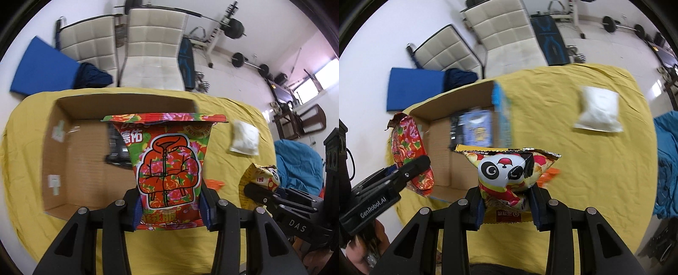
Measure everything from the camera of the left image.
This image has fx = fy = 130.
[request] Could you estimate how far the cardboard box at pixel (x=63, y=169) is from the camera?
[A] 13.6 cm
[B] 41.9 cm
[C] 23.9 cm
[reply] [C] 23.9 cm
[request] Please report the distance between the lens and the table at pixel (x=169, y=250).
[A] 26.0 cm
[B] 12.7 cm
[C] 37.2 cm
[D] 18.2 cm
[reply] [A] 26.0 cm
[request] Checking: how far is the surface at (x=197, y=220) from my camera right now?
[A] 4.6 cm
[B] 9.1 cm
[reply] [B] 9.1 cm
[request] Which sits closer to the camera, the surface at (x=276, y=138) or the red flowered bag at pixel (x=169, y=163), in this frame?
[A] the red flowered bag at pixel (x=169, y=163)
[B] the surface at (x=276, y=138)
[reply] [A] the red flowered bag at pixel (x=169, y=163)
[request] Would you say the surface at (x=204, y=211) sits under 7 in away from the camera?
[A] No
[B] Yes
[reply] [B] Yes
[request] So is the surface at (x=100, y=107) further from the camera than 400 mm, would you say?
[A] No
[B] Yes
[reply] [A] No
